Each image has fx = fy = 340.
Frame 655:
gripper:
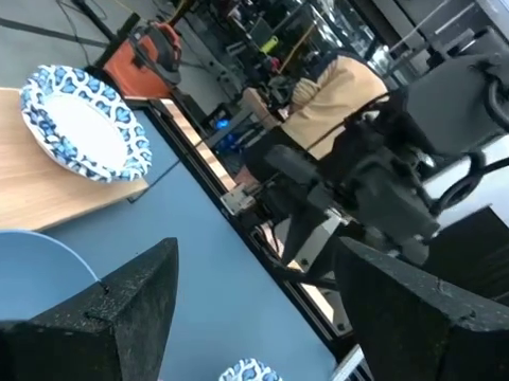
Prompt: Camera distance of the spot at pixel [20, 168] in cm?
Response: Around 36.9 centimeters

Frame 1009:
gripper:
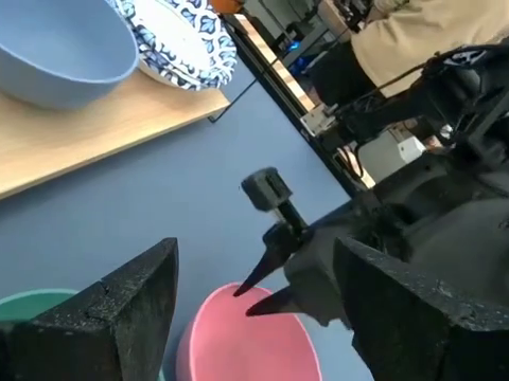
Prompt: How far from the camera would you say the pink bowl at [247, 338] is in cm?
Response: Around 36.9 centimeters

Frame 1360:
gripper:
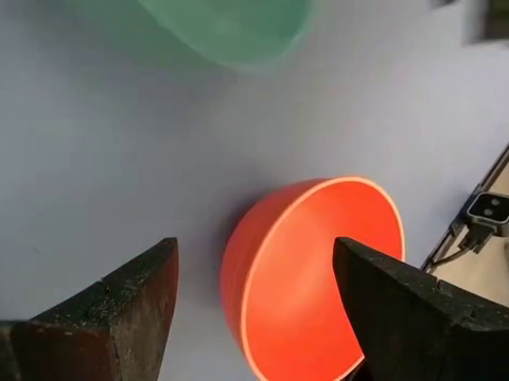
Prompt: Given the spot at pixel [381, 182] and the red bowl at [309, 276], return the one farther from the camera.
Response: The spot at pixel [381, 182]

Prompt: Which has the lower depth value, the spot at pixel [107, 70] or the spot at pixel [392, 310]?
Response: The spot at pixel [392, 310]

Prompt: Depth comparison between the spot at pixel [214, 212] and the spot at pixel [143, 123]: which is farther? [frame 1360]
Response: The spot at pixel [214, 212]

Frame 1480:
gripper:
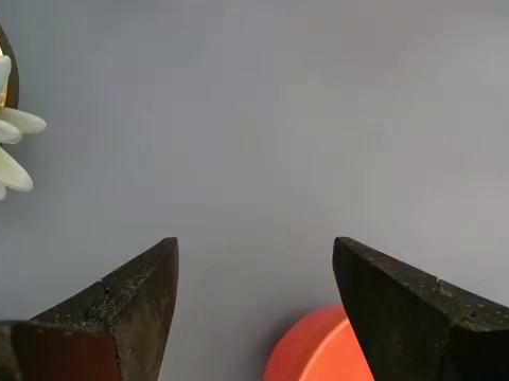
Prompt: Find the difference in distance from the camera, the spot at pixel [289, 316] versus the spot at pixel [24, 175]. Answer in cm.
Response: Around 16.5 centimeters

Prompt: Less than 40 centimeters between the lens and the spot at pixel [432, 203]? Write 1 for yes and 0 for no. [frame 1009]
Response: 1

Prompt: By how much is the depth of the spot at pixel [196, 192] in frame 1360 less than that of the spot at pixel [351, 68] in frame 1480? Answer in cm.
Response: 7.0 centimeters

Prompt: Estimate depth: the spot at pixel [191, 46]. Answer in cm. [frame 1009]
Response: Around 49.2 centimeters

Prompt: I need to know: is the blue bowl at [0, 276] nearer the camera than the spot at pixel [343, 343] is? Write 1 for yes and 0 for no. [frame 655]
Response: 1

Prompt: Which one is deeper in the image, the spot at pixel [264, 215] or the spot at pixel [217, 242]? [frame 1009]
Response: The spot at pixel [264, 215]

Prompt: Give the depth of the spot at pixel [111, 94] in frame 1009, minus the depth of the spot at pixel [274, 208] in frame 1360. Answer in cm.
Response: 14.6 centimeters

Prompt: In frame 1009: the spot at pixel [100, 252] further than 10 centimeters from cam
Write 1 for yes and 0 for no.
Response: 1

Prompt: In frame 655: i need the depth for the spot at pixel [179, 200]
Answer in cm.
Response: Around 68.8 centimeters

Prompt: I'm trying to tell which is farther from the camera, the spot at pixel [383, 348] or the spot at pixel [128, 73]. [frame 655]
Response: The spot at pixel [128, 73]

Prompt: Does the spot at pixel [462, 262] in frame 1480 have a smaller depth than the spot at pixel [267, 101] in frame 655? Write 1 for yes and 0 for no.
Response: 1

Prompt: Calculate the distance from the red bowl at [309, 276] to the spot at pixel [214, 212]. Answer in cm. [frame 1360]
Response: Around 11.5 centimeters

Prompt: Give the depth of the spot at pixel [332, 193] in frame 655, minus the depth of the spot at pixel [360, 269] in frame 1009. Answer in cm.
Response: 22.5 centimeters

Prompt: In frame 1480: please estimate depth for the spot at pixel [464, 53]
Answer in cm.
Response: Around 39.6 centimeters

